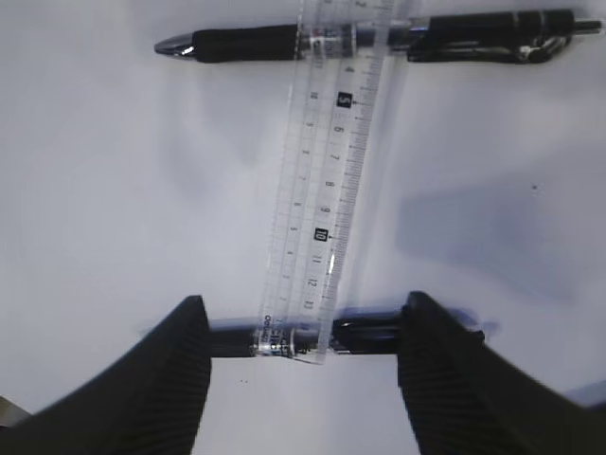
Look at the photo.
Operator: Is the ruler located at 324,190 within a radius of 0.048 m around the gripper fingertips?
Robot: nope
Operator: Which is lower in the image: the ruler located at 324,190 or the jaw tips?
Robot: the jaw tips
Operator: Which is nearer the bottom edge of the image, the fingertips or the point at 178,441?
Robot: the point at 178,441
